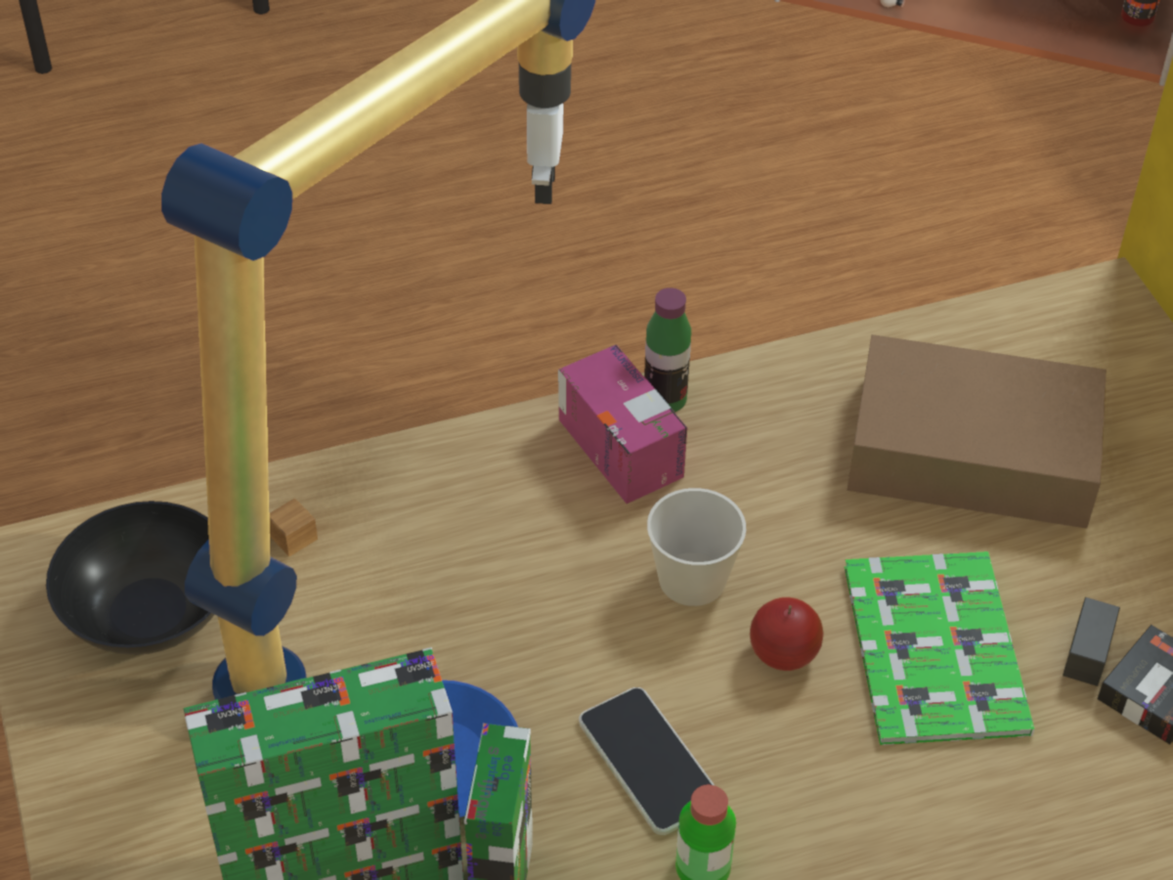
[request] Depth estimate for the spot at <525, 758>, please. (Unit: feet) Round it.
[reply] 5 feet or so.
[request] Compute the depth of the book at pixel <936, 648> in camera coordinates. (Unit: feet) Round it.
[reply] About 6 feet.
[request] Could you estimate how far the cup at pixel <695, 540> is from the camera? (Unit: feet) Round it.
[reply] Depth: 6 feet.
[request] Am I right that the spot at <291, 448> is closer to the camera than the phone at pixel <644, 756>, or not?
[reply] No.
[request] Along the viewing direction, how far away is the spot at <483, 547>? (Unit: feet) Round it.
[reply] The depth is 7 feet.
